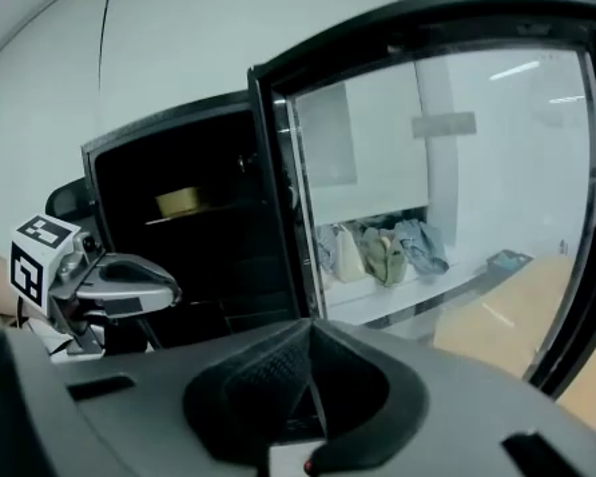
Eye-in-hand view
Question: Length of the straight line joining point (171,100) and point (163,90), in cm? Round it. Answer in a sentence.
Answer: Measured in 3D, the distance from point (171,100) to point (163,90) is 8 centimeters.

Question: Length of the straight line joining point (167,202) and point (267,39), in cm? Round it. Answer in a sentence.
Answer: Measured in 3D, the distance from point (167,202) to point (267,39) is 95 centimeters.

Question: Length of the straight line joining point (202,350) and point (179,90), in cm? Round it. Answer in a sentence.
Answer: Measured in 3D, the distance from point (202,350) to point (179,90) is 116 centimeters.

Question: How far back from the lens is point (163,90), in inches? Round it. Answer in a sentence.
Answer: The range from the camera to point (163,90) is 30 inches.

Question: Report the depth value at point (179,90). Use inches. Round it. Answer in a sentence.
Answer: In camera coordinates, point (179,90) has a depth of 30 inches.

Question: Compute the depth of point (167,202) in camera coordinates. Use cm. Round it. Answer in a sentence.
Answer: The z-distance from the camera to point (167,202) is 45 centimeters.

